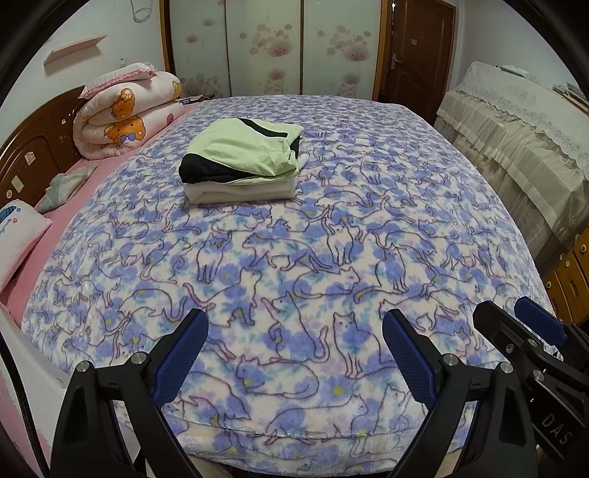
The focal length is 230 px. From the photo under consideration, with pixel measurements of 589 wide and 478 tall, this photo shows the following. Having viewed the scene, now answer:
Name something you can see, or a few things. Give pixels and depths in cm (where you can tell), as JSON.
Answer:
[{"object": "brown door", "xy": [416, 52]}, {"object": "wooden headboard", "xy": [33, 147]}, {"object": "lace-covered cabinet", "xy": [515, 147]}, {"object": "bed", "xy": [313, 265], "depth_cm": 39.5}, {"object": "rolled bear-print quilt", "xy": [125, 114], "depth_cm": 72.6}]

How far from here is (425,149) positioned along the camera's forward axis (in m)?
0.737

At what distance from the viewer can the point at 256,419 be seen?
22.9 centimetres

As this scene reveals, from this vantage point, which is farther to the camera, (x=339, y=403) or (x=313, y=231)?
(x=313, y=231)

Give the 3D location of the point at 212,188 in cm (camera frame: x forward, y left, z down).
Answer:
(48.8, 18.7, -14.0)

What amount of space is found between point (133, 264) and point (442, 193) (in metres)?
0.797

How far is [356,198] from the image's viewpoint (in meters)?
0.521

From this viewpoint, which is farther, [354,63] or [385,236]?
[354,63]

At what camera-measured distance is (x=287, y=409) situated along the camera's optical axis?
24.2 cm

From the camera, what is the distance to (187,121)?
1011mm

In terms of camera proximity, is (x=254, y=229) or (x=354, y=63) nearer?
(x=254, y=229)

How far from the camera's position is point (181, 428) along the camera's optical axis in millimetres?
208

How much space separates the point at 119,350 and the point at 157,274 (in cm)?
16.4

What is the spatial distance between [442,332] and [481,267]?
0.702ft

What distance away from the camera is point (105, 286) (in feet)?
1.132

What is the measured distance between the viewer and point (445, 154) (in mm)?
718

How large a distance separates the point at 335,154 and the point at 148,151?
28.49 inches

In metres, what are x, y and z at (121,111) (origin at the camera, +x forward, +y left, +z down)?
(0.695, 0.819, -0.658)
